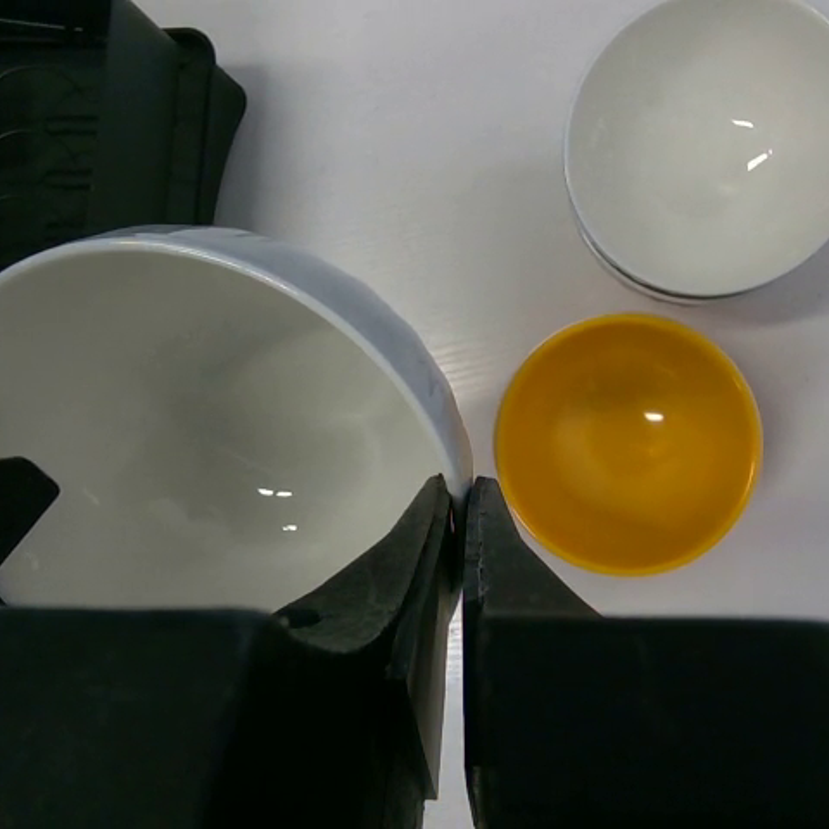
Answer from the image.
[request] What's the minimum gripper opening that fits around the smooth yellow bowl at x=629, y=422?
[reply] It's about 110 mm across.
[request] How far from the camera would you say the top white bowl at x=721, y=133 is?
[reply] It's about 277 mm away.
